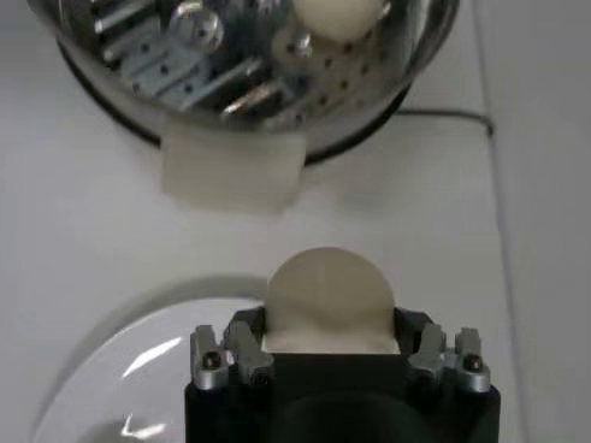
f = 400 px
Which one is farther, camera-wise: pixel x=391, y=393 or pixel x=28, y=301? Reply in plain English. pixel x=28, y=301
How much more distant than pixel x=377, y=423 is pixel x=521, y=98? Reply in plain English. 32.2 cm, approximately.
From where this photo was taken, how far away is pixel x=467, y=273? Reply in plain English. It's about 50.8 cm away.
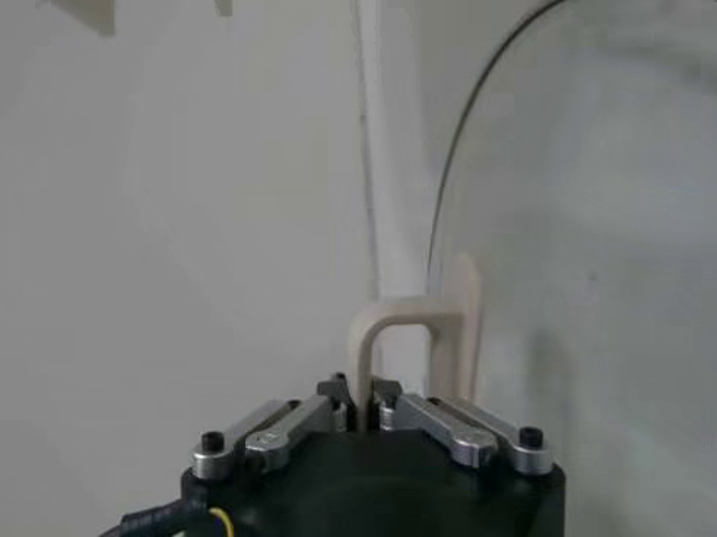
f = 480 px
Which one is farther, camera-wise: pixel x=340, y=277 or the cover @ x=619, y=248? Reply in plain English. pixel x=340, y=277
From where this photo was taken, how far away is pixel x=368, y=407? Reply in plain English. It's about 21.2 cm away.
